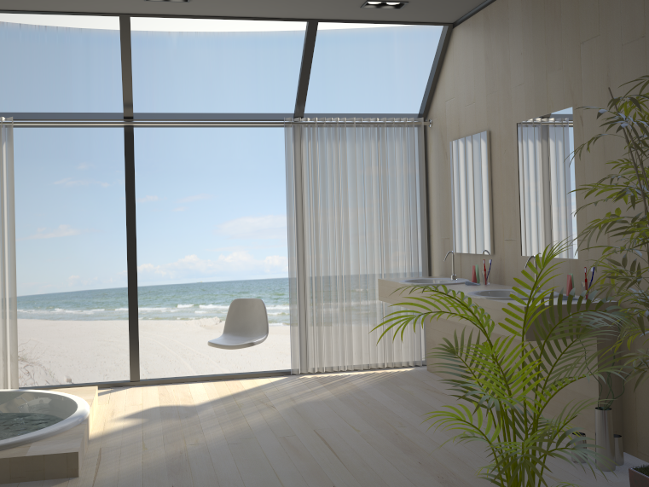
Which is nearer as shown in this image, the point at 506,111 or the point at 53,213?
the point at 506,111

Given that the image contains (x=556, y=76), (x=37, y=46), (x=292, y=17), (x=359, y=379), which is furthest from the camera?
(x=37, y=46)

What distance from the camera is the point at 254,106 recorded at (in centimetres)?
1628

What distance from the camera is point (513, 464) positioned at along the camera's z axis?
257cm

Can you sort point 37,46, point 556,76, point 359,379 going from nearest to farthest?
point 556,76
point 359,379
point 37,46

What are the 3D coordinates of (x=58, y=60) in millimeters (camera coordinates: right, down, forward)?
(-5499, -3771, 15298)

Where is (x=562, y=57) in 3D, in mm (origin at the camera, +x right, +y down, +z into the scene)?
(1376, -1077, 4380)

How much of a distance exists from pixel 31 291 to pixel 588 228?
554 inches

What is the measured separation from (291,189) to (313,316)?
1.04m

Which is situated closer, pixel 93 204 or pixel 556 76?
pixel 556 76

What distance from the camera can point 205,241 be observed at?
16.2m

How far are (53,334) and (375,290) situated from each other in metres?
10.9

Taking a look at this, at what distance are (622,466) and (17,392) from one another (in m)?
3.75

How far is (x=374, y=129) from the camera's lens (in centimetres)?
625

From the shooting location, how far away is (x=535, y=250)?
4786 mm

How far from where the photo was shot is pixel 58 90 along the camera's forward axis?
1530 cm

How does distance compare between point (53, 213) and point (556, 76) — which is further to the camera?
point (53, 213)

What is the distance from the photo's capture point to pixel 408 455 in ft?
13.1

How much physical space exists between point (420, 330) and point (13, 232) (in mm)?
3318

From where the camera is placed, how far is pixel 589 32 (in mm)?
4111

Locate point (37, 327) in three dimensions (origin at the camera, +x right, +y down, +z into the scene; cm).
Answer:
(-582, 169, 1518)

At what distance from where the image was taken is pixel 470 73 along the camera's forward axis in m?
5.58

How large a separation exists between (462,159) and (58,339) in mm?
11915
